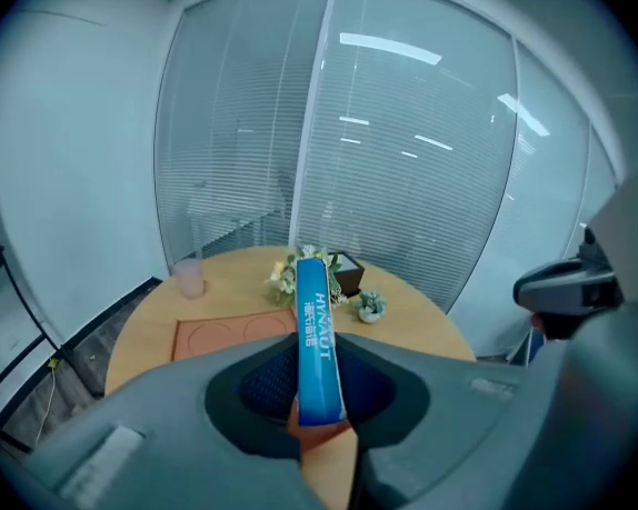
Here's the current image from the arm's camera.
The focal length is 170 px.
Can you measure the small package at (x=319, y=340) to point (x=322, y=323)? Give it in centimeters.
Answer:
around 1.0 centimeters
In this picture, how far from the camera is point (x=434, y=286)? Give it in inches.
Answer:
around 36.1 inches
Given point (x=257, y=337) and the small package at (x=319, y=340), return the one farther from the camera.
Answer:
point (x=257, y=337)
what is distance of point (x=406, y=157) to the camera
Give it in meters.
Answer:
around 0.660 meters
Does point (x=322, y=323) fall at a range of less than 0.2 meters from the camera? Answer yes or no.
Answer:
yes
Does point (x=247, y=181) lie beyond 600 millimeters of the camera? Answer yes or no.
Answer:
yes
